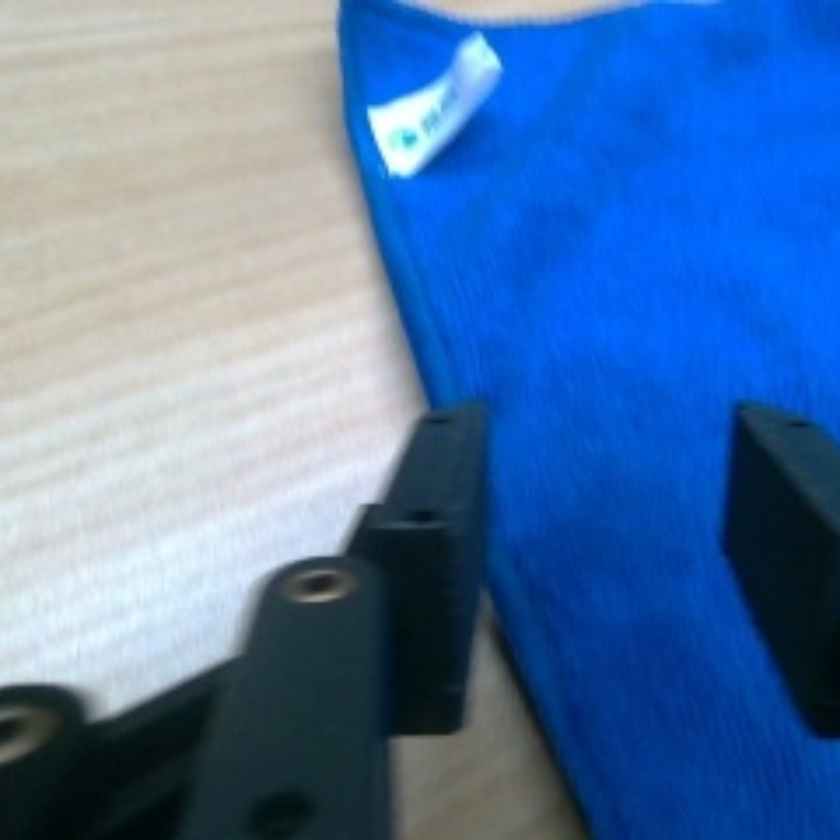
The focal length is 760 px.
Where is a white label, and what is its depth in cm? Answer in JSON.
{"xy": [435, 106], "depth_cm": 18.0}
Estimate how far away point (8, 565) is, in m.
0.121
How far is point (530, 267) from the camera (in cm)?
16.0
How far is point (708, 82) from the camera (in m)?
0.194
